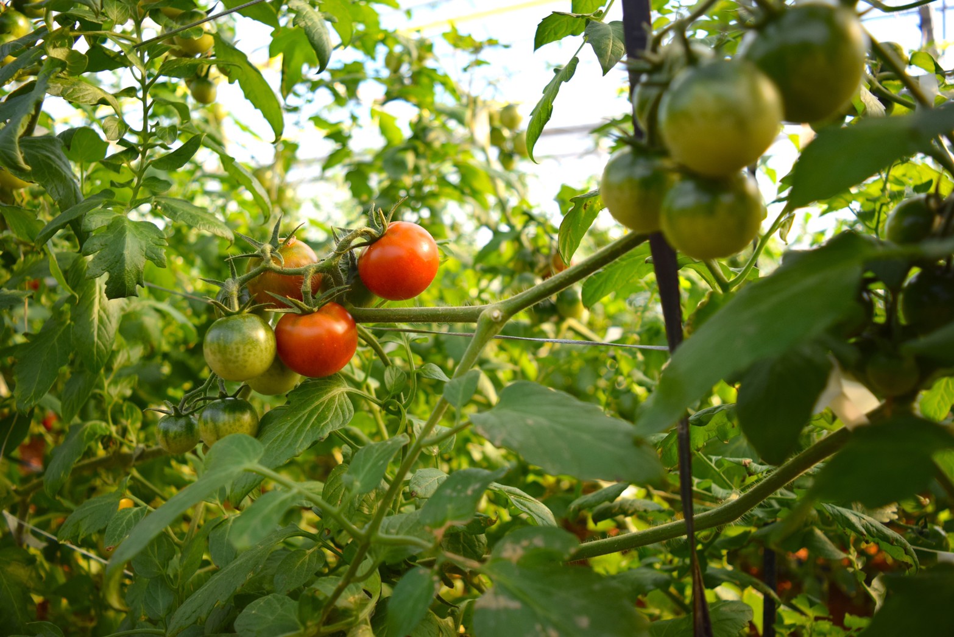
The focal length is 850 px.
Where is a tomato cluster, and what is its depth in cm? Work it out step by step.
Position in the image: (295, 330)
Edge pixels: (158, 436), (421, 227)
Span in the image = √((421 - 158)² + (436 - 227)²) = 336 px
Real span ≈ 14.5 cm
Distance = focal length · real span / span in the image = 850 · 14.5 / 336 = 36.7 cm
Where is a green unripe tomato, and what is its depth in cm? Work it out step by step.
Position in the image: (719, 116)
Edge pixels: (665, 143), (778, 89)
Span in the image = √((778 - 665)² + (143 - 89)²) = 125 px
Real span ≈ 3.2 cm
Distance = focal length · real span / span in the image = 850 · 3.2 / 125 = 21.8 cm
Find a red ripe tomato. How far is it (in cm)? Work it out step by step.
Position in the image: (317, 340)
Edge pixels: (278, 349), (357, 332)
Span in the image = √((357 - 278)² + (349 - 332)²) = 81 px
Real span ≈ 3.4 cm
Distance = focal length · real span / span in the image = 850 · 3.4 / 81 = 35.7 cm
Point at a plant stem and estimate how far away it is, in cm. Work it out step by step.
Position in the image: (722, 509)
Edge pixels: (575, 559), (850, 435)
Span in the image = √((850 - 575)² + (559 - 435)²) = 302 px
Real span ≈ 11.1 cm
Distance = focal length · real span / span in the image = 850 · 11.1 / 302 = 31.2 cm
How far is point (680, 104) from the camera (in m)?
0.216
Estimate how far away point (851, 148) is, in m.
0.213
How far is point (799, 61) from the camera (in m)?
0.218
